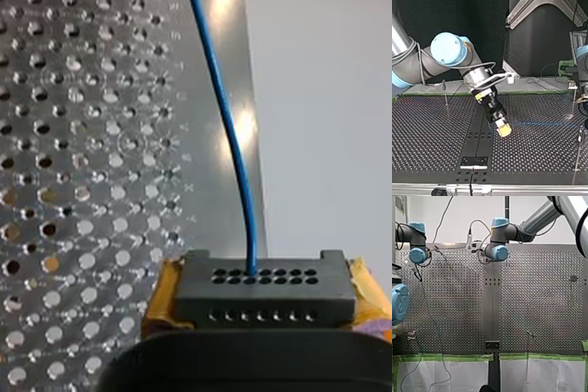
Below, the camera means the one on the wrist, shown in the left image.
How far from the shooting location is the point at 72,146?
0.303 metres

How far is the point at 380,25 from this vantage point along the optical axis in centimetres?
116.7

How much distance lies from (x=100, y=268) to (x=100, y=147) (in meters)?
0.072

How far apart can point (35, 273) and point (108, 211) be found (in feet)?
0.173

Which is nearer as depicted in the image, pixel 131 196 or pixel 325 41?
pixel 131 196

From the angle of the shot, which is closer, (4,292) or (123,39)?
(4,292)

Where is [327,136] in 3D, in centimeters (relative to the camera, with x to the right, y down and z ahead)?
(29.7, -13.6, 109.1)

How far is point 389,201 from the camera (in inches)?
43.43

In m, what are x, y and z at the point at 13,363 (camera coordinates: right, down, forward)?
(-0.099, 0.092, 0.281)

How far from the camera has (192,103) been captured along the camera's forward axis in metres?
0.321

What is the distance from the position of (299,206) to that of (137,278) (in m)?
0.790

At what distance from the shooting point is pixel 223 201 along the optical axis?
1.037 feet

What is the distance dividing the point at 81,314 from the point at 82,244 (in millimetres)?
40

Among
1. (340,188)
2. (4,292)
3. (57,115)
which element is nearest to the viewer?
(4,292)

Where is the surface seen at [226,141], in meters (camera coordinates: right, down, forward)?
(0.020, -0.036, 0.322)

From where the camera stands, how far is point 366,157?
1107 mm

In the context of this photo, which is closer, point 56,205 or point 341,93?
point 56,205

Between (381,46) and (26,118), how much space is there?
106.7 cm

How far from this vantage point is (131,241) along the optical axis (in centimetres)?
30.2

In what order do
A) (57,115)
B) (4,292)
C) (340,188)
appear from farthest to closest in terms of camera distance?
(340,188), (57,115), (4,292)

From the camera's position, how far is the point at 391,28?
3.853ft

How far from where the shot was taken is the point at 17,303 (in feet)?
0.943
